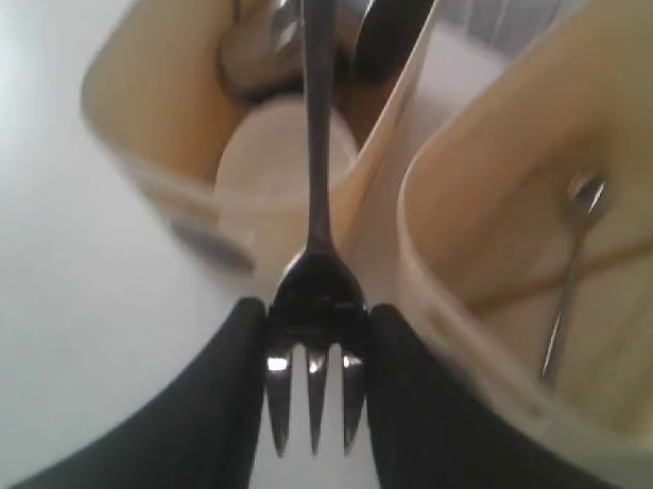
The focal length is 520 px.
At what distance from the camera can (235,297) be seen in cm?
40.9

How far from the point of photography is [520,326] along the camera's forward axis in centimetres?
38.0

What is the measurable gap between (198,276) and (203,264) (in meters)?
0.011

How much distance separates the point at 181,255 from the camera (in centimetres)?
43.2

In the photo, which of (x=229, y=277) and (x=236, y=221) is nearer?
(x=236, y=221)

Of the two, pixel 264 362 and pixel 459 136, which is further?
pixel 459 136

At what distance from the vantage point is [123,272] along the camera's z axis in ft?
1.413

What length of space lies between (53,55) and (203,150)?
27.3 cm

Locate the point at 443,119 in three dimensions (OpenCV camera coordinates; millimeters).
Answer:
(107, -115, 478)

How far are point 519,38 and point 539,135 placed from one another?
0.193 meters

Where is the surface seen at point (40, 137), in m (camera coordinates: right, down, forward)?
(-0.281, -0.106, 0.516)

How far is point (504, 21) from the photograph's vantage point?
0.533 m

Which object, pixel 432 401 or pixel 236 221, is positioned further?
pixel 236 221

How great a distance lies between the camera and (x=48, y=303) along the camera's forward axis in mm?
425

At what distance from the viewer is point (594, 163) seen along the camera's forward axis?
1.426ft

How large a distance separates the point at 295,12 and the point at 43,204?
0.936ft

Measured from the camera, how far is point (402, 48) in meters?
0.378

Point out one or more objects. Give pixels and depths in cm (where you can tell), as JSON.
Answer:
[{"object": "white bowl", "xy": [275, 159], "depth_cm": 40.4}, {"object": "steel fork", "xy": [318, 179]}, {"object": "spoon", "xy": [570, 276], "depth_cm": 39.3}, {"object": "chopstick", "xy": [594, 265], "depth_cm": 39.6}]
